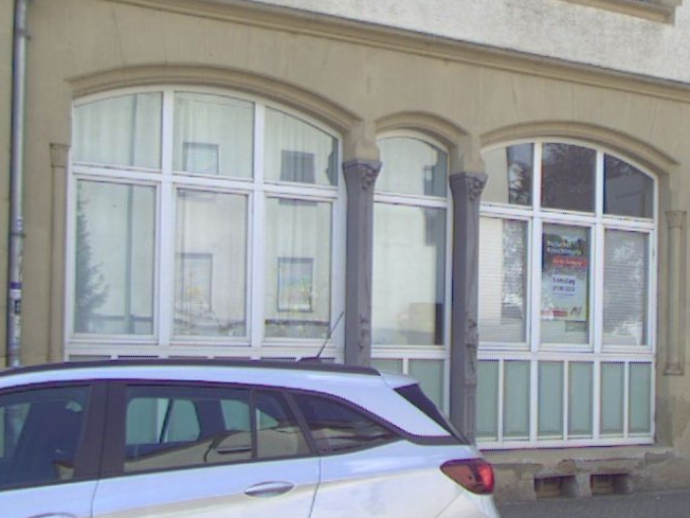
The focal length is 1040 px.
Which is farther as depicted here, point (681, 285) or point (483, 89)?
point (681, 285)

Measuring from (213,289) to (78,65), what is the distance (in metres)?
2.18

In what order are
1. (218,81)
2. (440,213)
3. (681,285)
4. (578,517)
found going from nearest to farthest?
(578,517)
(218,81)
(440,213)
(681,285)

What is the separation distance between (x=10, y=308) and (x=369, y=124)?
11.6 ft

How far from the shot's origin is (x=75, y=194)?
29.0 feet

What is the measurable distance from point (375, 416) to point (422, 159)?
18.8 feet

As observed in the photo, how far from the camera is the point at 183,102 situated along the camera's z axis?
9308 millimetres

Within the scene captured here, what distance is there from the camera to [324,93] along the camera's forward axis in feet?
30.4

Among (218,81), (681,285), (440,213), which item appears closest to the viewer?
(218,81)

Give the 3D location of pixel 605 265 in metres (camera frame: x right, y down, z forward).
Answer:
(2.80, 0.07, 11.09)

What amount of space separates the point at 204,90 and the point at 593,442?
5.04 m

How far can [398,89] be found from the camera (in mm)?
9580

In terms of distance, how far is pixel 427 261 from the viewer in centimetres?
1027

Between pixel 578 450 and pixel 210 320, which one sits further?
pixel 578 450

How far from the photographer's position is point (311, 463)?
15.0 ft

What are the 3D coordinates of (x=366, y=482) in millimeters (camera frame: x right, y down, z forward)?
(98, 961, 4614)

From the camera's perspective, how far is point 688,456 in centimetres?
1095

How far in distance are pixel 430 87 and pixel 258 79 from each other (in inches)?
65.2

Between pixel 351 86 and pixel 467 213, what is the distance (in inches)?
62.9

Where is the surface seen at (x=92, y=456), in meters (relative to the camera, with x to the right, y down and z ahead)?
(-1.00, 0.76, 4.16)

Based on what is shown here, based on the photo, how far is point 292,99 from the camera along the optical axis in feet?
30.5

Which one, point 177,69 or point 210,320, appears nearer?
point 177,69

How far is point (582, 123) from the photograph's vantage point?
10686mm
